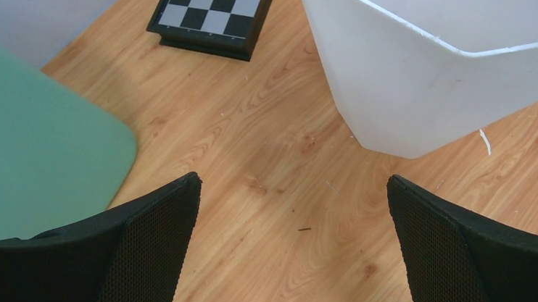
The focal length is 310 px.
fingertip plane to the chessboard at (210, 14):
34.8 centimeters
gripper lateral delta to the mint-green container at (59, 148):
23.9 centimeters left
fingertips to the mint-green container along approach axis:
10.9 centimeters
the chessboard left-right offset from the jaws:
12.7 centimeters left
